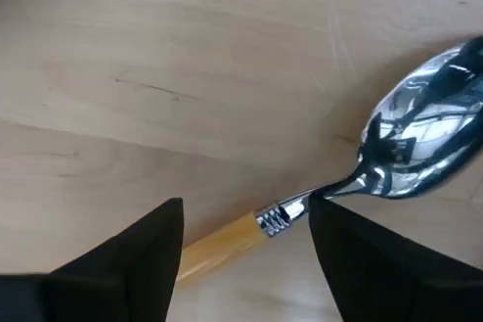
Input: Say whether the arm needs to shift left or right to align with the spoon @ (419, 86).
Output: right
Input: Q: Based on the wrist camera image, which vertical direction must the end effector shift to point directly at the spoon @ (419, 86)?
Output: up
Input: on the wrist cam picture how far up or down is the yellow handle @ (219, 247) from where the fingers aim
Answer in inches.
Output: down 0.7
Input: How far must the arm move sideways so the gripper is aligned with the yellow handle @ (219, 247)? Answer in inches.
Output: left 0.4
